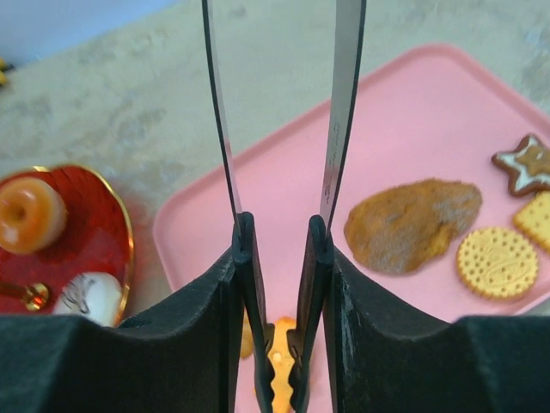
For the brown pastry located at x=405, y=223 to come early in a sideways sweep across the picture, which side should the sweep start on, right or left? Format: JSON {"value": "right"}
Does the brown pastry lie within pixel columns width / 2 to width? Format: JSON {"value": "yes"}
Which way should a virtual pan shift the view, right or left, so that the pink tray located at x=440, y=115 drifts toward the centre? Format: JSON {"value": "right"}
